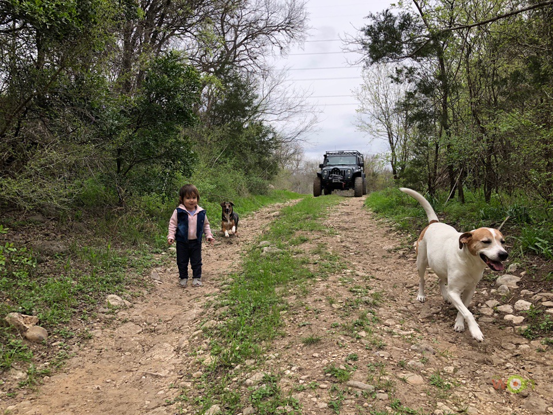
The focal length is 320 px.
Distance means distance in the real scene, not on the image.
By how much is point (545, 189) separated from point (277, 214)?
652 centimetres

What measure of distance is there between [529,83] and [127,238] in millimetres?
7092

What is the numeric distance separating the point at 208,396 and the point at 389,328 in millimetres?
1740

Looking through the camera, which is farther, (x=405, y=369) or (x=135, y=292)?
(x=135, y=292)

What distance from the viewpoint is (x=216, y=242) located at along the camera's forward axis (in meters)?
7.16

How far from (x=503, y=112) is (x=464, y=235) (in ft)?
11.0

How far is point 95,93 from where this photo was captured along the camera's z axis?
17.1 ft

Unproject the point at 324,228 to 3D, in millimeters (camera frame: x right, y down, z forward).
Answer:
(1041, 461, 7016)

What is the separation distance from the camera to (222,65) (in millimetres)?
14383

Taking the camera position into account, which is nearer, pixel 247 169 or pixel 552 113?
pixel 552 113

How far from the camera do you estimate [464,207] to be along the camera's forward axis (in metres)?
6.15

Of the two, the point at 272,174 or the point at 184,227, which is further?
the point at 272,174

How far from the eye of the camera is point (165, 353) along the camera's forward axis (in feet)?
10.3

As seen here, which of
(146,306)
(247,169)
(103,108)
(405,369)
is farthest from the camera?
(247,169)

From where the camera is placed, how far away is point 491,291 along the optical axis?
3629mm

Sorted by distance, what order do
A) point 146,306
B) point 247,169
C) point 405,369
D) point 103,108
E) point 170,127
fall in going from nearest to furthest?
point 405,369
point 146,306
point 103,108
point 170,127
point 247,169

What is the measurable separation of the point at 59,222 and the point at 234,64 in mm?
12007

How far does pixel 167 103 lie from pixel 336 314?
525cm

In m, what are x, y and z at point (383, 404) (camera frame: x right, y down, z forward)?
(0.69, 1.27, 2.06)

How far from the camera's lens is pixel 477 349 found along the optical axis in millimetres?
2697

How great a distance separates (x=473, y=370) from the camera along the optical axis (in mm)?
2432

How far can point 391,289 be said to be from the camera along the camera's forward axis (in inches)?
163

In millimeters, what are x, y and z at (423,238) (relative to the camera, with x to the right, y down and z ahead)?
(1747, 373, 3803)
